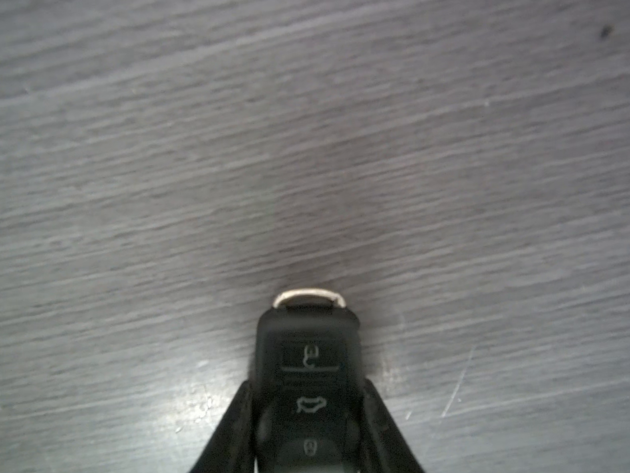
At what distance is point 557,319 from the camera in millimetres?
91

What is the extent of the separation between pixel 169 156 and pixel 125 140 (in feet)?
0.04

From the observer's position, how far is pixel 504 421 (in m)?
0.10

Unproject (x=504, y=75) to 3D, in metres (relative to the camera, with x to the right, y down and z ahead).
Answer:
(0.056, -0.044, 0.080)

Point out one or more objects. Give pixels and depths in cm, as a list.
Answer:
- car key (306, 393): 7.3 cm

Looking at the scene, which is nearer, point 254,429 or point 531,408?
point 254,429

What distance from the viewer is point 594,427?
0.321 ft

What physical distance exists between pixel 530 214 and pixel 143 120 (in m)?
0.12

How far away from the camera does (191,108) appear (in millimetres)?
82

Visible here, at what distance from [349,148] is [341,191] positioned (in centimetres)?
1.2

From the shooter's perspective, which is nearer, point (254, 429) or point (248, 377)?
point (254, 429)

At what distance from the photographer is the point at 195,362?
3.74 inches

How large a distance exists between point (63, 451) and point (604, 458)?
20.5 cm

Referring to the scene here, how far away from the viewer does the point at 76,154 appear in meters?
0.08

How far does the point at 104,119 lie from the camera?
82 millimetres

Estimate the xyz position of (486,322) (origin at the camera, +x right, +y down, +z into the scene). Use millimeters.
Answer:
(59, 28, 92)

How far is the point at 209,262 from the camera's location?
89 mm
